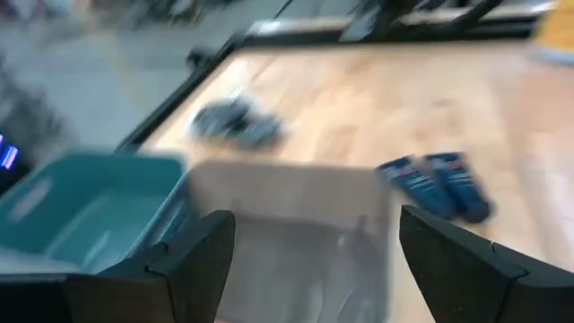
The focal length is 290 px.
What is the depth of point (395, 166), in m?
0.349
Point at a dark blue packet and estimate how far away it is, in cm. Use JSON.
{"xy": [399, 171], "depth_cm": 33.7}
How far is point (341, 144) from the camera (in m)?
0.405
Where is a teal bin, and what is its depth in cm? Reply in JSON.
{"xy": [82, 211], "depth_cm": 38.0}
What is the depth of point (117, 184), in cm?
39.2
